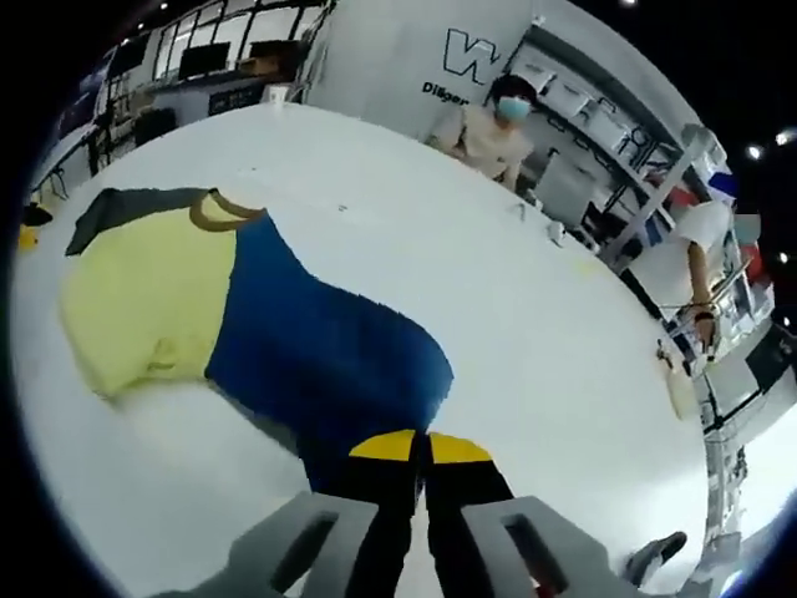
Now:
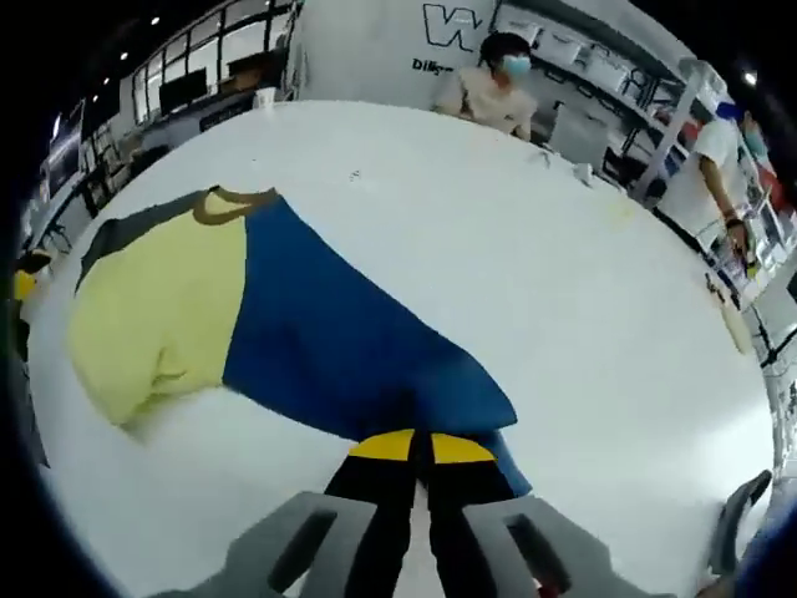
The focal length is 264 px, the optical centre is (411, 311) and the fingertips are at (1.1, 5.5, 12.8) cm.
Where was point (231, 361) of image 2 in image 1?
[214, 360]
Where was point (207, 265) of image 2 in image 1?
[197, 270]
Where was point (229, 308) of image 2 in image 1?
[215, 313]
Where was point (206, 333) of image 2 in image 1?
[193, 333]
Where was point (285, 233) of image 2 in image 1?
[270, 254]
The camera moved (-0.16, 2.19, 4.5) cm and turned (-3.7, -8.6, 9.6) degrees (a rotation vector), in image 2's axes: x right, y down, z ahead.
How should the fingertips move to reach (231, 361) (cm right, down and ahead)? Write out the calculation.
Same point in image 1: (214, 360)
Lens distortion: too large to triangulate
Depth ~ 15.0 cm
Right of the camera ~ -12.6 cm
Down from the camera ~ 3.5 cm
Offset = (right, down, depth) - fingertips = (-12.6, 3.5, 15.0) - (1.1, 5.5, 12.8) = (-13.7, -2.0, 2.2) cm
If I closed now, would that point be between the fingertips? no
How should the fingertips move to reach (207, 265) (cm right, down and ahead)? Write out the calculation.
Same point in image 1: (197, 270)
Lens distortion: too large to triangulate
Depth ~ 19.4 cm
Right of the camera ~ -19.6 cm
Down from the camera ~ -4.3 cm
Offset = (right, down, depth) - fingertips = (-19.6, -4.3, 19.4) - (1.1, 5.5, 12.8) = (-20.7, -9.8, 6.6) cm
If I closed now, would that point be between the fingertips? no
